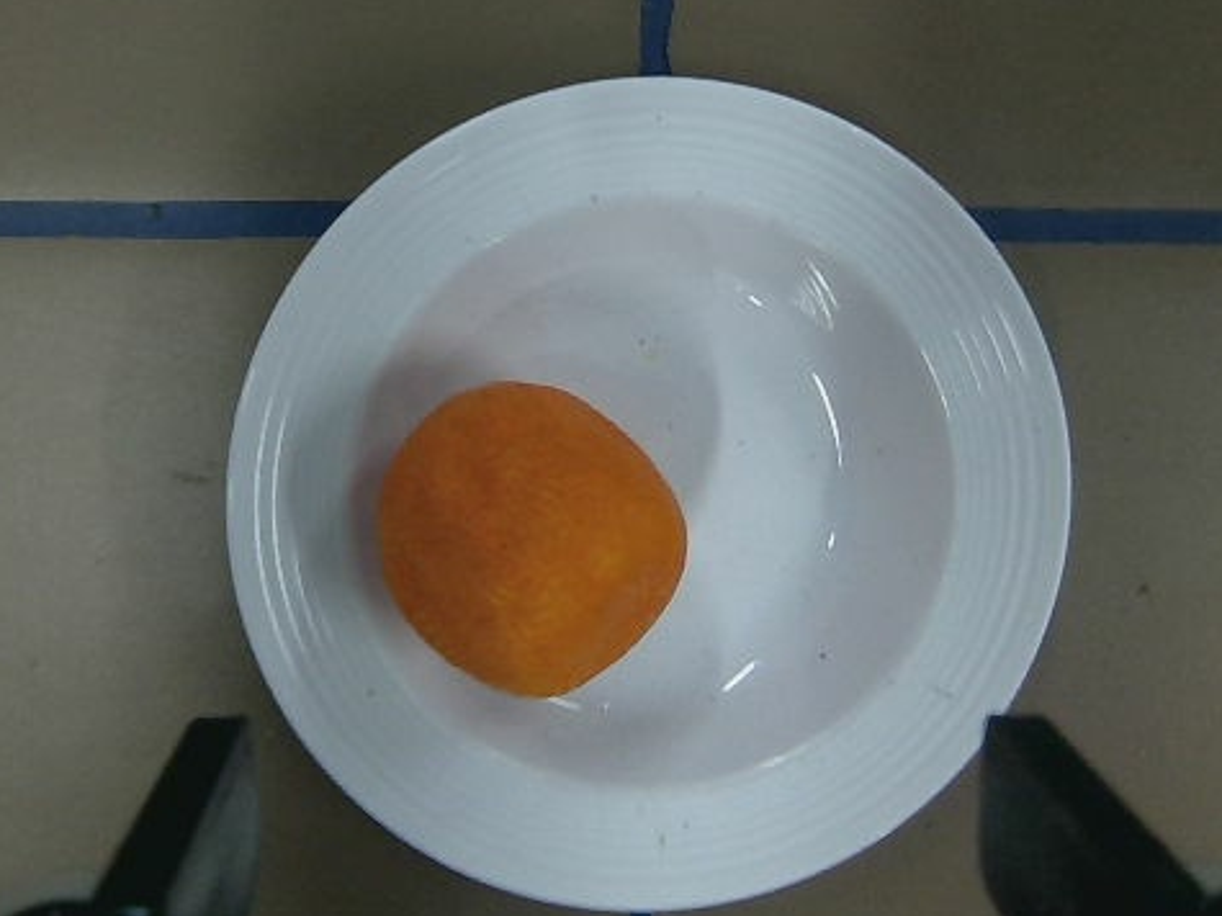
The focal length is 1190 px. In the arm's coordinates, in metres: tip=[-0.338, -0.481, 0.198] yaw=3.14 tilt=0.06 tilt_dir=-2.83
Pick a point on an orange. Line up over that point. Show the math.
Orange: pixel (533, 526)
Going straight down, the gripper lands at: (530, 495)
Error right in the image: about 0.000 m
Error up in the image: about -0.007 m
Image right, in the arm's axes = (cos(yaw), sin(yaw)) = (cos(3.14), sin(3.14)) = (-1.000, 0.002)
Image up, in the arm's axes = (-sin(yaw), cos(yaw)) = (-0.002, -1.000)
Move = error right * image right + error up * image up = 0.000 * (-1.000, 0.002) + (-0.007) * (-0.002, -1.000) = (0.000, 0.007) m
Target = tip + move = (-0.338, -0.481) + (0.000, 0.007) = (-0.338, -0.474) m
Length of the move = sqrt(0.000^2 + 0.007^2) = 0.007 m
Lined up before the move (within 0.02 m)? 0.007 < 0.02, so yes
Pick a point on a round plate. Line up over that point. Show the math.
Round plate: pixel (716, 261)
Going straight down, the gripper lands at: (530, 495)
Error right in the image: about 0.057 m
Error up in the image: about 0.058 m
Image right, in the arm's axes = (cos(yaw), sin(yaw)) = (cos(3.14), sin(3.14)) = (-1.000, 0.002)
Image up, in the arm's axes = (-sin(yaw), cos(yaw)) = (-0.002, -1.000)
Move = error right * image right + error up * image up = 0.057 * (-1.000, 0.002) + 0.058 * (-0.002, -1.000) = (-0.057, -0.058) m
Target = tip + move = (-0.338, -0.481) + (-0.057, -0.058) = (-0.395, -0.539) m
Length of the move = sqrt((-0.057)^2 + (-0.058)^2) = 0.081 m
Lined up before the move (within 0.02 m)? 0.081 >= 0.02, so no
